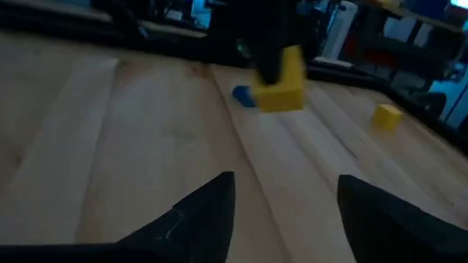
What's the grasp width for the yellow cube at (387,118)? Answer in a sentence.
The breadth of the yellow cube at (387,118) is about 3.9 centimetres.
From this vantage point, how far off is the blue block at (240,93)? Answer in a sentence.
From the lens, the blue block at (240,93) is about 40.9 centimetres away.
